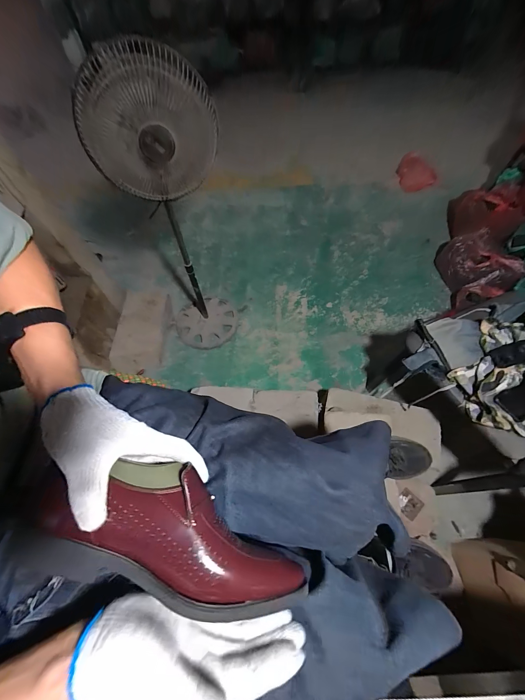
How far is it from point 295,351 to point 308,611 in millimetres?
1072

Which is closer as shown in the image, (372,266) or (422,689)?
(422,689)

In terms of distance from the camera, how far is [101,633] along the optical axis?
21.3cm

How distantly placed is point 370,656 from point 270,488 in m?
0.181

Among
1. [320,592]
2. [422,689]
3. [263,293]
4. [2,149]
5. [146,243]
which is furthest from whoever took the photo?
[146,243]

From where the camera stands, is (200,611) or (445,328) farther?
(445,328)

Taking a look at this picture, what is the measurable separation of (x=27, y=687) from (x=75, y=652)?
36 millimetres

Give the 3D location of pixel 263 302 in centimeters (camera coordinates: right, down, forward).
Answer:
(0.9, -24.3, 140.9)

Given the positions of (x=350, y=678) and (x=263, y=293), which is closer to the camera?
(x=350, y=678)

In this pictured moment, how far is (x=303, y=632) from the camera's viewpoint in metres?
0.264

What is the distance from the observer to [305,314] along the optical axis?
4.553ft

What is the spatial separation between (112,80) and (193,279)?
2.099 ft

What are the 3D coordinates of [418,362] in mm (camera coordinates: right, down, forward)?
(438, 34, 768)

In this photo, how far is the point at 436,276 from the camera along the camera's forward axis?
4.744ft

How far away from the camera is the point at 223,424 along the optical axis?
36.6 cm

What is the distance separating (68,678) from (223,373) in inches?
42.14

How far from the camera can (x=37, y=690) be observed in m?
0.195

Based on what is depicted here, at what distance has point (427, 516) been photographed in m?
0.970

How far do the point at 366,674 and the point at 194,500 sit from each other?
0.762 feet

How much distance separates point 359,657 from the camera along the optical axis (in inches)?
10.33

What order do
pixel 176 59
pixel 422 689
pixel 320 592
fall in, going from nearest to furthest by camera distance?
pixel 320 592, pixel 422 689, pixel 176 59

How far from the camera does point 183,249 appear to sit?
1.005 metres

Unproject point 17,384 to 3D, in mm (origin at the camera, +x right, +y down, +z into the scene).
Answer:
(-297, 42, 340)
